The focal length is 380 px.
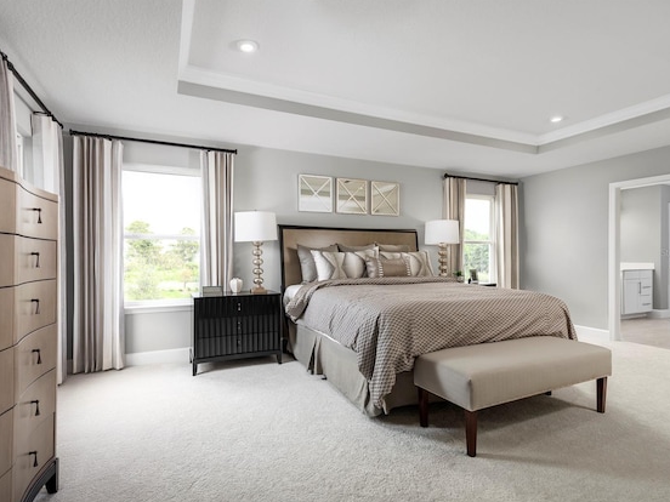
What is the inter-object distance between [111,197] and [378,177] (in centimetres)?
314

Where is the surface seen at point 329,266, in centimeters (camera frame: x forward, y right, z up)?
(395, -6, -16)

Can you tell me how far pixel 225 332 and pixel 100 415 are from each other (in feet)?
4.04

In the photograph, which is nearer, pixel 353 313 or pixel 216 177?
pixel 353 313

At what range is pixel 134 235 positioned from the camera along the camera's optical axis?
3843mm

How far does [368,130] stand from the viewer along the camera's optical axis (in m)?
3.83

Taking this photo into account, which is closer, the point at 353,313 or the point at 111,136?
the point at 353,313

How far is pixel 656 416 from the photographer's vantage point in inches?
104

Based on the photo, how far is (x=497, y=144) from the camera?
460 cm

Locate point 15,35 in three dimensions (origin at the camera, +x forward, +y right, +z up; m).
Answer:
(2.07, -1.79, 1.21)

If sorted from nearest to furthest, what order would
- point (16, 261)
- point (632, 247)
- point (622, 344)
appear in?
point (16, 261), point (622, 344), point (632, 247)

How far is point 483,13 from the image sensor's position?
2317 mm

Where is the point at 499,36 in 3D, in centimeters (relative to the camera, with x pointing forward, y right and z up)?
(258, 108, 141)

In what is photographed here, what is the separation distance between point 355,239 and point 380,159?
1.13 meters

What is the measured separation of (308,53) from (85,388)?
125 inches

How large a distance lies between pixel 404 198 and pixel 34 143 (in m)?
4.09

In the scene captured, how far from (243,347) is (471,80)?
3.12 metres

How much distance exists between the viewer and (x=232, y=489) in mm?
1790

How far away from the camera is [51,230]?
1720mm

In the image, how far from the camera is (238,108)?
3.22m

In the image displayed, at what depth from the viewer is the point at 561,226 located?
18.6 ft

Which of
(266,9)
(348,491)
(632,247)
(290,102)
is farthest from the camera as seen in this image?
(632,247)

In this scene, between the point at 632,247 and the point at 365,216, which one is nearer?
the point at 365,216
